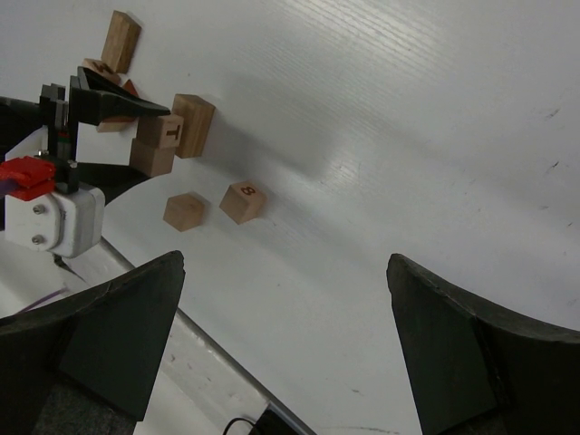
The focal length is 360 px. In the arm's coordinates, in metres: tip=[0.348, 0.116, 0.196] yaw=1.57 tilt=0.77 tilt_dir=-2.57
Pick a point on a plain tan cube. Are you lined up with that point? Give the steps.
Plain tan cube: at (245, 199)
Where the gripper would land, going straight down: (393, 190)
Offset right in the picture ≈ -0.136 m
Offset up in the picture ≈ -0.016 m
Picture right, in the arm's axes = (cos(yaw), sin(yaw)) = (cos(1.57), sin(1.57)) = (0.001, 1.000)
Picture up, in the arm's axes = (-sin(yaw), cos(yaw)) = (-1.000, 0.001)
Move = offset right * picture right + offset up * picture up = -0.136 * (0.001, 1.000) + (-0.016) * (-1.000, 0.001) = (0.016, -0.136) m
Target = tip + move = (0.348, 0.116) + (0.016, -0.136) = (0.364, -0.020) m
Distance to move = sqrt(0.016^2 + (-0.136)^2) = 0.137 m
Lined up (within 0.02 m)? 0.137 >= 0.02, so no
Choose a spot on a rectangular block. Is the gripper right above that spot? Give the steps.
Rectangular block: at (196, 112)
Where the gripper would land, going straight down: (393, 190)
Offset right in the picture ≈ -0.192 m
Offset up in the picture ≈ 0.067 m
Picture right, in the arm's axes = (cos(yaw), sin(yaw)) = (cos(1.57), sin(1.57)) = (0.001, 1.000)
Picture up, in the arm's axes = (-sin(yaw), cos(yaw)) = (-1.000, 0.001)
Move = offset right * picture right + offset up * picture up = -0.192 * (0.001, 1.000) + 0.067 * (-1.000, 0.001) = (-0.067, -0.192) m
Target = tip + move = (0.348, 0.116) + (-0.067, -0.192) = (0.281, -0.076) m
Distance to move = sqrt((-0.067)^2 + (-0.192)^2) = 0.203 m
Lined up (within 0.02 m)? 0.203 >= 0.02, so no
